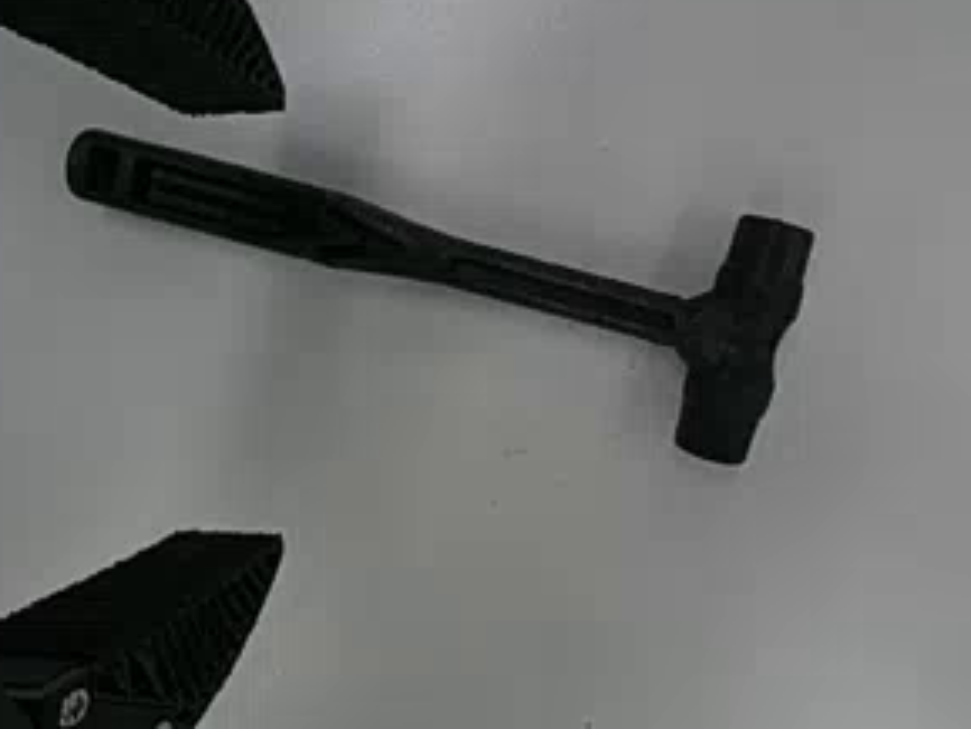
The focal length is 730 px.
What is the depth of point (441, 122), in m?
0.213
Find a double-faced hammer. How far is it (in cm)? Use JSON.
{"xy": [566, 290], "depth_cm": 21.0}
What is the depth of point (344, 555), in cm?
23.2
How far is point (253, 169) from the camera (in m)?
0.215
